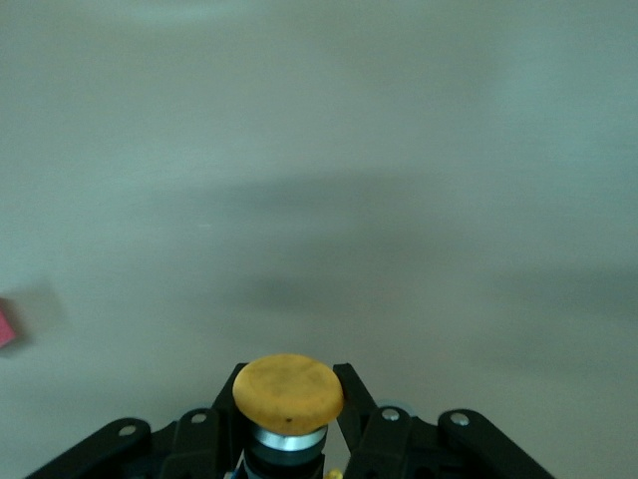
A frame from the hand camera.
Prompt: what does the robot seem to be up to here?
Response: maybe moving over a surface to pick something up

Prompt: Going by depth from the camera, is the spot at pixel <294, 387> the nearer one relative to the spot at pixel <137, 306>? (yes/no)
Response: Yes

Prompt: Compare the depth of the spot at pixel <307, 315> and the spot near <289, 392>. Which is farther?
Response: The spot at pixel <307, 315>

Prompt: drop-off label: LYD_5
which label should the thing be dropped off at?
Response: it goes to LYD_5

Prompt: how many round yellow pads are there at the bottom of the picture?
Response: there's just one.

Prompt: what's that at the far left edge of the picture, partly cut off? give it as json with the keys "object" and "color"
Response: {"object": "block-like thing", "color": "pink"}

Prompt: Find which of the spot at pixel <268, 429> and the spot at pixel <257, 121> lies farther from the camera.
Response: The spot at pixel <257, 121>

